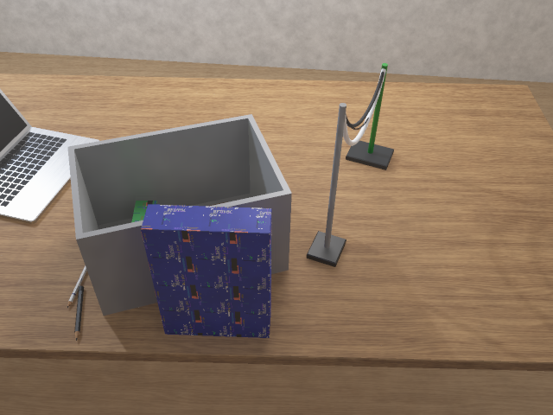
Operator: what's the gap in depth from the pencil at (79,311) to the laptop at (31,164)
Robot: Roughly 0.31 m.
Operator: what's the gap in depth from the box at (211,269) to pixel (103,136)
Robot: Roughly 0.58 m.
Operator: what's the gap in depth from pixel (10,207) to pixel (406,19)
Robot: Roughly 1.90 m.
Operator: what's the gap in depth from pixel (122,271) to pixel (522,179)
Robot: Roughly 0.37 m.
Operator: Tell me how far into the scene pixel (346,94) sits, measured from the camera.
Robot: Roughly 1.64 m.
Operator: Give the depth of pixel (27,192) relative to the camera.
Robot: Roughly 1.30 m.
